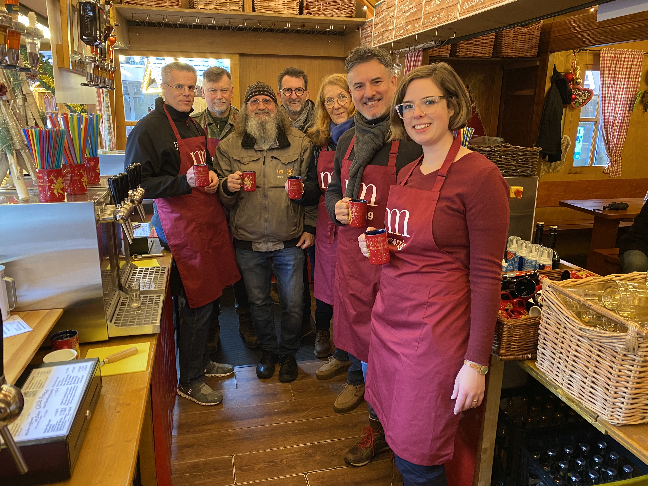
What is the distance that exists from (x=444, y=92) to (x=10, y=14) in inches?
56.0

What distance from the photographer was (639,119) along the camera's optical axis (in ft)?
21.8

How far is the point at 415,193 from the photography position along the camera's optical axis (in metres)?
1.52

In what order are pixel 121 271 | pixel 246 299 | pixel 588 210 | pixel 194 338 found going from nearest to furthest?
pixel 121 271 < pixel 194 338 < pixel 246 299 < pixel 588 210

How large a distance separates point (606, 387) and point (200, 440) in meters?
2.02

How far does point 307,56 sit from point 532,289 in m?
4.63

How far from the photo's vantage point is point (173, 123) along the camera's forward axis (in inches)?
97.1

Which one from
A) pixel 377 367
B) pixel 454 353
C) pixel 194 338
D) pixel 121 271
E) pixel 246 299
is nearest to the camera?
pixel 454 353

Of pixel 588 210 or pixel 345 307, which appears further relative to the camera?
pixel 588 210

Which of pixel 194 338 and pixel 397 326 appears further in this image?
pixel 194 338

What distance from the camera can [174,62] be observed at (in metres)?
2.42

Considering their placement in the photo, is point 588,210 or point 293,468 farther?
point 588,210

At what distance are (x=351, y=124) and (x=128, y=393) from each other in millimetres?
1784

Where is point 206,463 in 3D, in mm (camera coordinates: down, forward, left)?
(1117, 2305, 596)

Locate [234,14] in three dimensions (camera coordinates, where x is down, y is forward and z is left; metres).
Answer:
(-2.23, 4.45, 0.87)

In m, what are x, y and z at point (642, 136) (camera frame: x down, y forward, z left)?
(-1.56, 6.70, -4.69)

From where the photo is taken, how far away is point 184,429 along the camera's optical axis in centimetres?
255

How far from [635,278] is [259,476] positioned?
1831 millimetres

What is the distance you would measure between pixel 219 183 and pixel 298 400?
1.42m

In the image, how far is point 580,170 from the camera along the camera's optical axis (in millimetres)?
6730

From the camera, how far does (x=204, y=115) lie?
3.64 meters

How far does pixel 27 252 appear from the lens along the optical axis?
1521mm

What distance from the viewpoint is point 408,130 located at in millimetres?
1529
